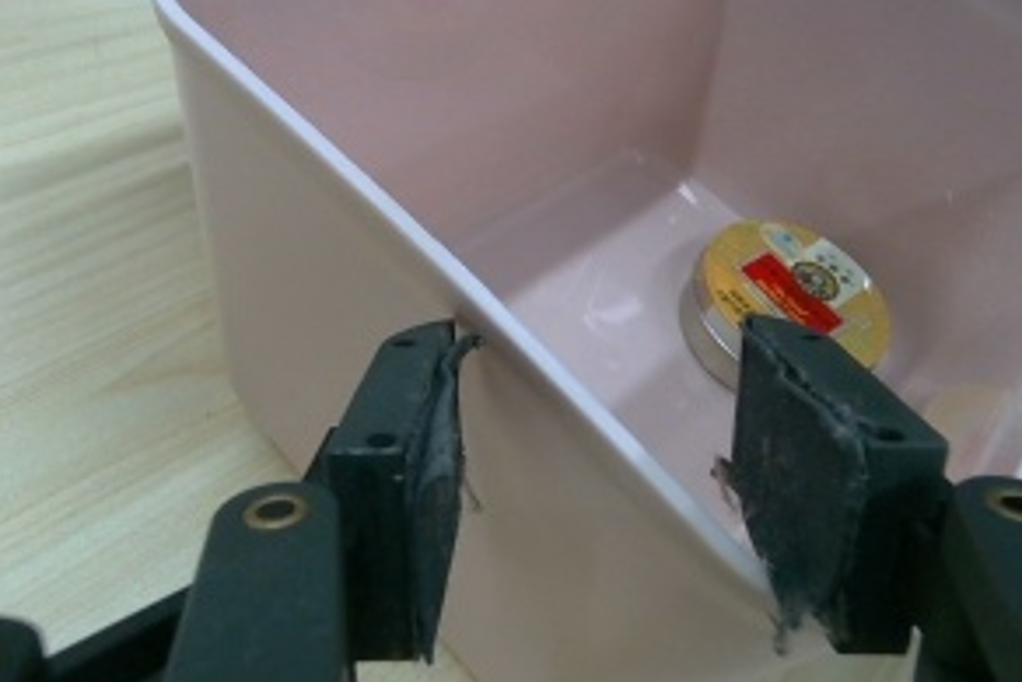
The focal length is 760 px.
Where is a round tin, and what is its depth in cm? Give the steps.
Location: (771, 271)
Opposite edges: (679, 312), (873, 283)
Size in the image = sqrt((873 - 679)**2 + (312 - 283)**2) = 196 px
Real size ~ 7.6 cm
Distance from the camera = focal length * real size / size in the image = 760 * 7.6 / 196 = 29.5 cm
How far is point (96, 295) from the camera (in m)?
0.23
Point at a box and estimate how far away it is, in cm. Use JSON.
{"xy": [505, 89], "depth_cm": 25.4}
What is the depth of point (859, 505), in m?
0.07
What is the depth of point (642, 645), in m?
0.11
